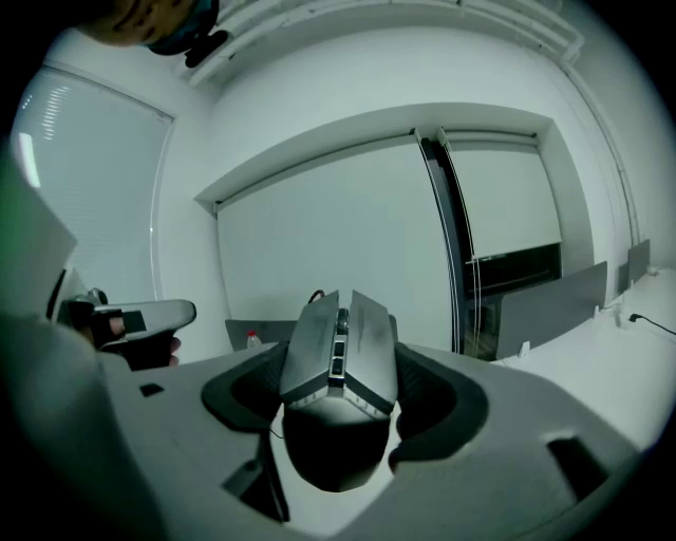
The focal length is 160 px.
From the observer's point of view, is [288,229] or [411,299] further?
[288,229]

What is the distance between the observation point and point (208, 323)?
76.9 cm

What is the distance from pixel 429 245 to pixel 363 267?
0.288m

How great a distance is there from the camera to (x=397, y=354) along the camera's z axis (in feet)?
0.286

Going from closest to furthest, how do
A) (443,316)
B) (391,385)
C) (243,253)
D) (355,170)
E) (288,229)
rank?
1. (391,385)
2. (443,316)
3. (355,170)
4. (288,229)
5. (243,253)

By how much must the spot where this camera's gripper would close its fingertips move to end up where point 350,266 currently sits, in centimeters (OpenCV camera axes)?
(5.2, -5.0, 57.9)

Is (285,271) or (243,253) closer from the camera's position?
(285,271)

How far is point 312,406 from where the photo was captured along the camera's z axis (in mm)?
71

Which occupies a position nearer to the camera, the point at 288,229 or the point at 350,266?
the point at 350,266

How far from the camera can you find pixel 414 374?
7.0 cm

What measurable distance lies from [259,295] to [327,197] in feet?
2.093

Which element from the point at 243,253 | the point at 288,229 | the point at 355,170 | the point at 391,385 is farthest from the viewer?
the point at 243,253

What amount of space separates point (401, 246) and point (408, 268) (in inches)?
3.74

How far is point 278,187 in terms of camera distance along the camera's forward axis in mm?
764

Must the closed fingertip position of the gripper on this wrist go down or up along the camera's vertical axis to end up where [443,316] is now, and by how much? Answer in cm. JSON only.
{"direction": "down", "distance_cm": 16.1}

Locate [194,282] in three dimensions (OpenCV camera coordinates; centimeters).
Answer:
(-85.4, 9.7, 74.4)

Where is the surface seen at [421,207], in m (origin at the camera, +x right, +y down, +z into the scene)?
(0.341, -0.243, 0.595)

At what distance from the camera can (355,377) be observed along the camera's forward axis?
2.88 inches

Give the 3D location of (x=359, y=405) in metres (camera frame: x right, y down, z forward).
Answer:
(0.011, 0.076, 0.070)

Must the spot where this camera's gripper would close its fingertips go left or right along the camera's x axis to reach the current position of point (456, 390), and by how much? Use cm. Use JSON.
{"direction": "right", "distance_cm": 5.2}

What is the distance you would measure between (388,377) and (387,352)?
0.017 m

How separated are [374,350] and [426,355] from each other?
0.031 metres

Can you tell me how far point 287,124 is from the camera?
1.867ft

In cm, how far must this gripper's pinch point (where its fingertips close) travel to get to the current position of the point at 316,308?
2.6

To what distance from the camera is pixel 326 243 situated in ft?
2.324

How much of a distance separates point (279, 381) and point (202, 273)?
1.078m

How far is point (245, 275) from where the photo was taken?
84.9cm
